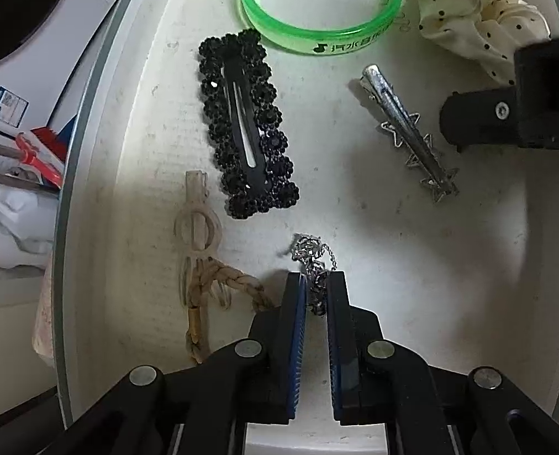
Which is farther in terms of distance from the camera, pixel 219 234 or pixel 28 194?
pixel 28 194

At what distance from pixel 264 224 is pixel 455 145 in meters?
0.088

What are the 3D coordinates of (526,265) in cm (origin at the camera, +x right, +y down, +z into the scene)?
(11.4, 2.1, 12.9)

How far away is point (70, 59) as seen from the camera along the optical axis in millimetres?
682

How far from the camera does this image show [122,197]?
0.140m

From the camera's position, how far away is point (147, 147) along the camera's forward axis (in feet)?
0.457

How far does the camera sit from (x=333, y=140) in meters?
0.133

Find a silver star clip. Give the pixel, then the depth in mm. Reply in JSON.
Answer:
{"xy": [411, 135], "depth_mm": 127}

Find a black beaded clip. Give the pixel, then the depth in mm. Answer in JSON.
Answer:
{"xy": [248, 124], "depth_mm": 128}

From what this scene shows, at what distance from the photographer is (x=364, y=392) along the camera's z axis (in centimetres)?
6.9

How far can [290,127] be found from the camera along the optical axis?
13.4 centimetres

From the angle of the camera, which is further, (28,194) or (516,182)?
(28,194)

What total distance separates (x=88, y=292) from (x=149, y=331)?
3.1cm

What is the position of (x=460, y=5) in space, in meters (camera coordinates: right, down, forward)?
(0.072, -0.090, 0.102)

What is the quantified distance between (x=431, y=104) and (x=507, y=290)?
0.304 feet

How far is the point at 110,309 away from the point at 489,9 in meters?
0.222

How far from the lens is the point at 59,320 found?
0.108 m

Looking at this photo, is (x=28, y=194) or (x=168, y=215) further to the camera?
(x=28, y=194)

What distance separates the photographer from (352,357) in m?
0.078

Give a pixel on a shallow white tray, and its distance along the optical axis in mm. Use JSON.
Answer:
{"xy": [104, 127], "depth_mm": 124}
